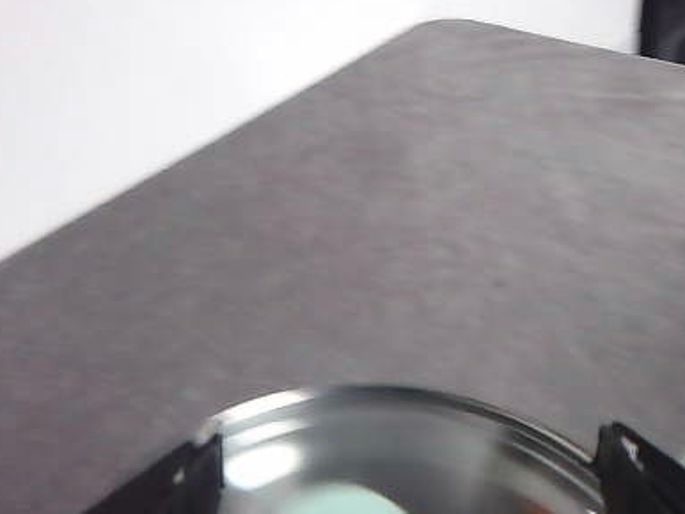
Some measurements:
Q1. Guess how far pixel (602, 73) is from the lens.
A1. 0.711 m

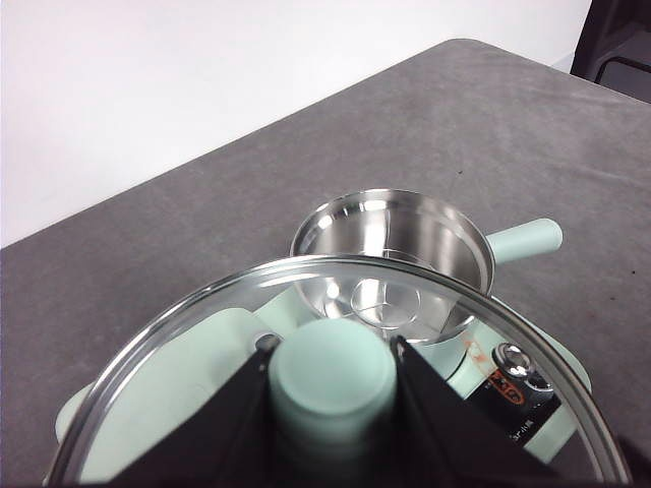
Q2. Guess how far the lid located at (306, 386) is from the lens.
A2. 0.100 m

